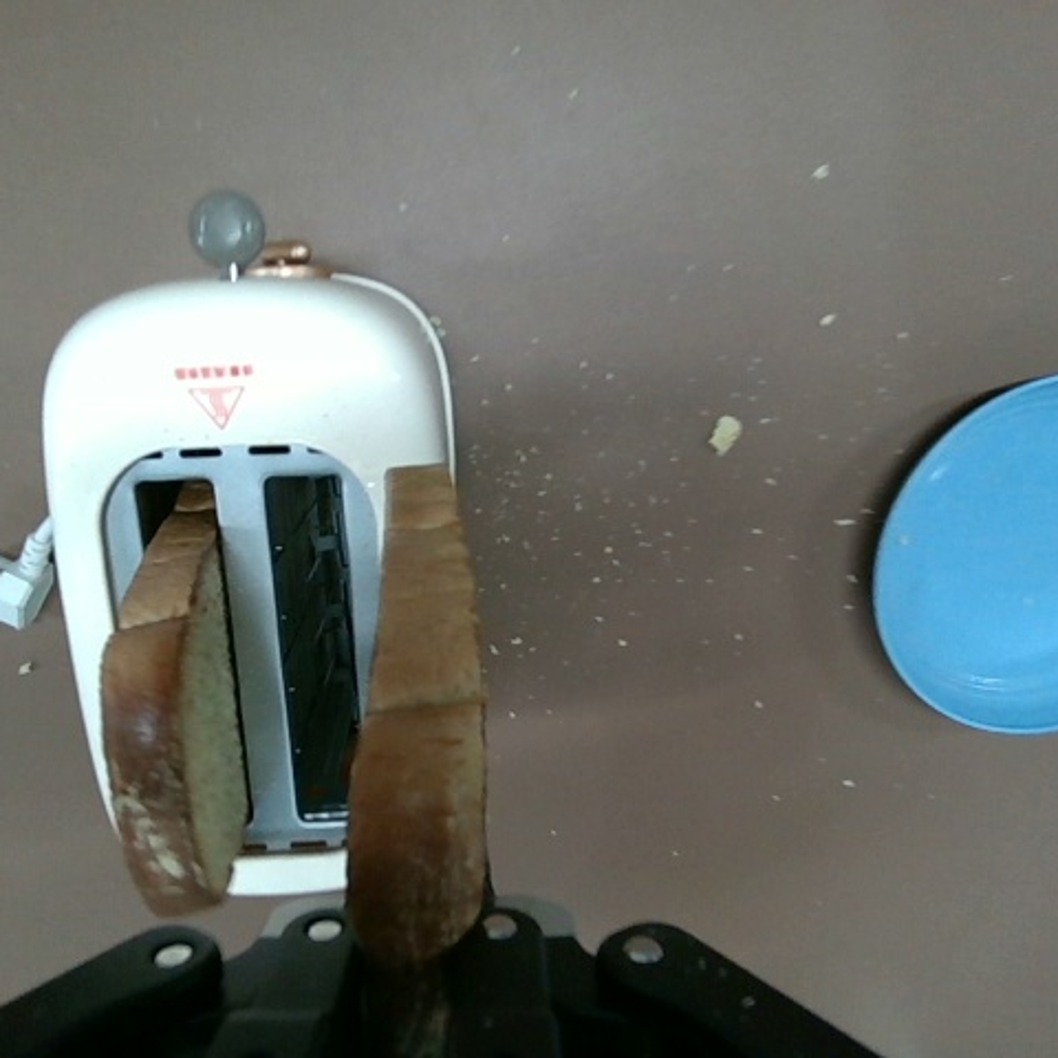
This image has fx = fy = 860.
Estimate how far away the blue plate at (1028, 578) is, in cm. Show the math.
Physical span ≈ 19.2 cm
Opposite edges: (1027, 384), (1027, 732)
Span in pixels = 732 - 384 = 348 px
Distance = focal length * physical span / span in pixels = 860 * 19.2 / 348 = 47.4 cm
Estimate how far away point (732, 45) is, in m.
0.388
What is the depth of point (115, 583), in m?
0.278
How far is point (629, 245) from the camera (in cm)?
41.0
